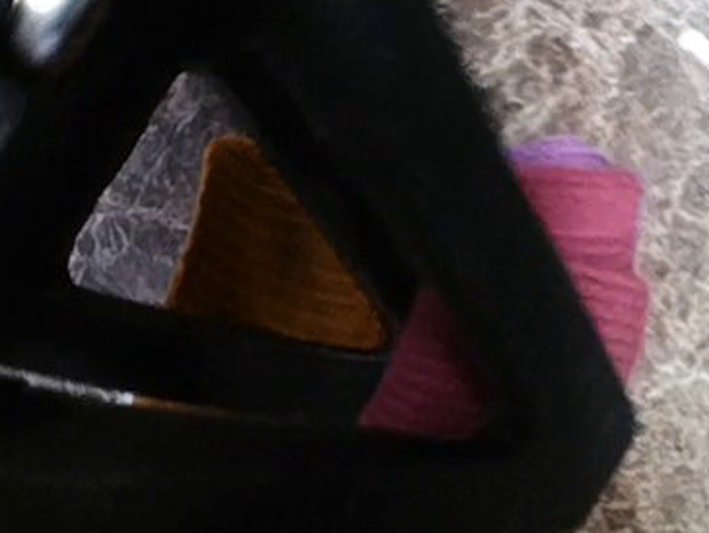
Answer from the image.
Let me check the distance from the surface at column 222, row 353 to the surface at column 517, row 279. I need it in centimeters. 4.4 cm
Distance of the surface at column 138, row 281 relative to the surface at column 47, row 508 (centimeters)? Somewhere around 9.6 cm.
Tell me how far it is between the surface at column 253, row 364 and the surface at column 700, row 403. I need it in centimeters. approx 6.5 cm
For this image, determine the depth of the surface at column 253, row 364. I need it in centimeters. 8.7 cm from the camera.
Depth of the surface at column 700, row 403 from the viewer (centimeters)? I'd estimate 8.9 cm.
